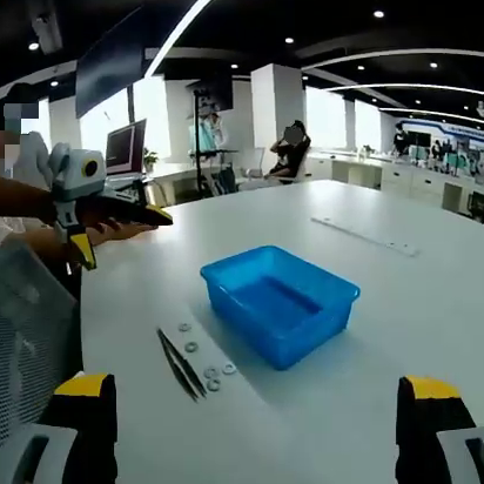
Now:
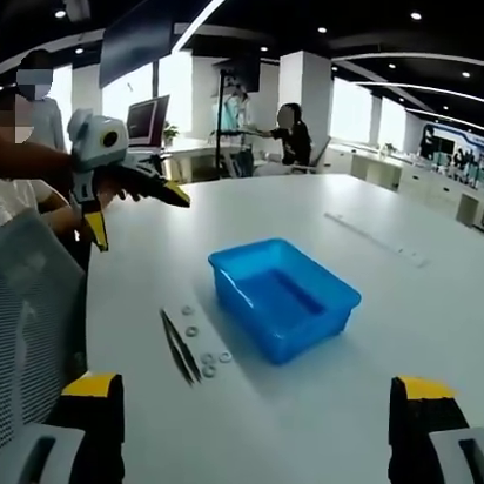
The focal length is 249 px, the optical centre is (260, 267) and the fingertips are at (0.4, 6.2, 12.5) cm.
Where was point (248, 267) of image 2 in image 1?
[241, 276]
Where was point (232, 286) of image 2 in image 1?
[227, 296]
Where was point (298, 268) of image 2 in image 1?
[292, 272]
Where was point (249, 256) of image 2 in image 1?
[242, 266]
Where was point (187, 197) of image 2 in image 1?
[169, 215]
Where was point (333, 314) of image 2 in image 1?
[333, 310]
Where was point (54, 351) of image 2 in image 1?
[51, 380]
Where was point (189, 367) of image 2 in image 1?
[192, 382]
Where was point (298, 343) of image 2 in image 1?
[301, 345]
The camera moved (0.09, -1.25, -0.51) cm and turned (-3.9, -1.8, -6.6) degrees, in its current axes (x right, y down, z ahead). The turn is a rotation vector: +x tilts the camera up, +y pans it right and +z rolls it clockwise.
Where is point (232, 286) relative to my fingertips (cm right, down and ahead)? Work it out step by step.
Match in image 1: (227, 296)
Lens distortion: small
With the camera's turn undone = (227, 296) rotated by (3.9, 1.8, 6.6) degrees = (233, 275)
Shift in y = 275 − 286 = -11 px
Pixels from centre = 275 − 267 = 8 px
Depth = (focal length × move down − pixels from centre × move ahead) / shift = (249 × (-1.25) − 8 × (-0.51)) / (-11) = (-311.25 − (-4.08)) / (-11) = -307.17 / (-11) = 27.9 cm
Right of the camera = (x − centre x) × depth / focal length = (232 − 260) × 27.9 / 249 = -3.1 cm
Down from the camera = (y − centre y) × depth / focal length = (286 − 267) × 27.9 / 249 = 2.1 cm
From the fingertips = (right, down, depth) − fingertips = (-3.1, 2.1, 27.9) − (0.4, 6.2, 12.5) = (-3.5, -4.1, 15.4) cm
Would the fingertips close on that exact spot? no
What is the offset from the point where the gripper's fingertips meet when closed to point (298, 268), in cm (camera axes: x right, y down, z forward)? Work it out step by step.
Match in image 1: (292, 272)
Lens distortion: small
With the camera's turn undone = (292, 272) rotated by (3.9, 1.8, 6.6) degrees = (300, 259)
Shift in y = 259 − 268 = -9 px, too small to triangulate
Estimated depth ≈ 34.8 cm
Right of the camera = (x − centre x) × depth / focal length = (298 − 260) × 34.8 / 249 = 5.3 cm
Down from the camera = (y − centre y) × depth / focal length = (268 − 267) × 34.8 / 249 = 0.1 cm
From the fingertips = (right, down, depth) − fingertips = (5.3, 0.1, 34.8) − (0.4, 6.2, 12.5) = (4.9, -6.1, 22.3) cm
Would the fingertips close on that exact spot? no
